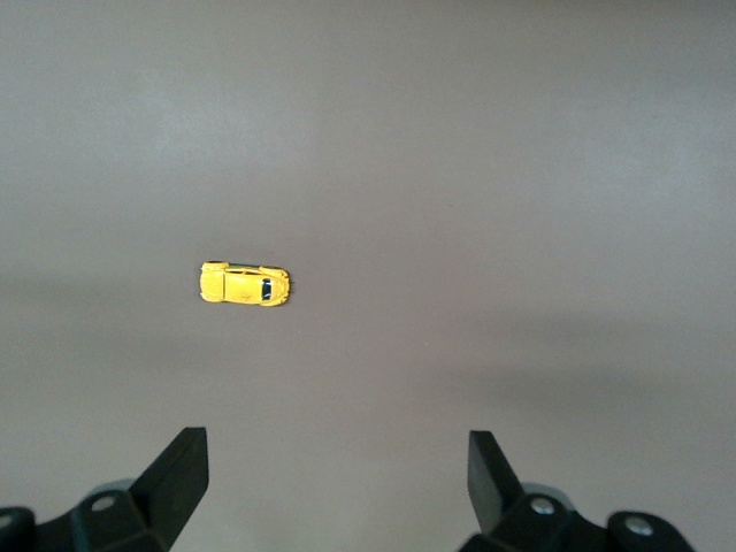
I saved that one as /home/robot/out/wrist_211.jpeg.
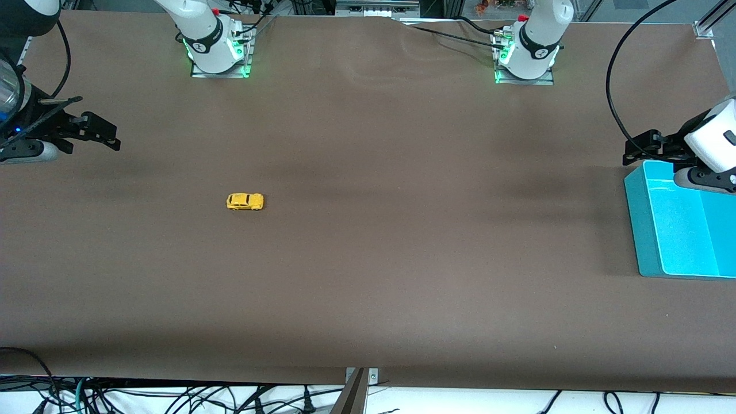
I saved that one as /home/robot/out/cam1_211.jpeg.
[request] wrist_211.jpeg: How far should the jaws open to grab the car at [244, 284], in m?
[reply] around 0.044 m
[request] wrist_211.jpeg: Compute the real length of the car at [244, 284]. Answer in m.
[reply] around 0.106 m
